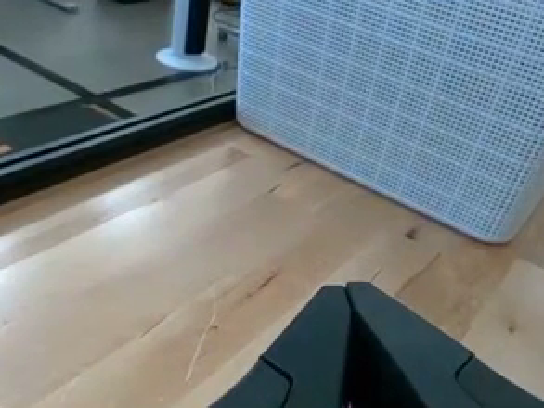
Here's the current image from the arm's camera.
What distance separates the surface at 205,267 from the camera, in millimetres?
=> About 382 millimetres.
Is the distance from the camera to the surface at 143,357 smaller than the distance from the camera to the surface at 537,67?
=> Yes
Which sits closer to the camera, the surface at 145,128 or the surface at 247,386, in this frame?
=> The nearer one is the surface at 247,386.
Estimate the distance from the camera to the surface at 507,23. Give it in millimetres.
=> About 379 millimetres.
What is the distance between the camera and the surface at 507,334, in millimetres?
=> It's 370 millimetres away.
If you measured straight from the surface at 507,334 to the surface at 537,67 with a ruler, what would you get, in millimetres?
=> Somewhere around 171 millimetres.
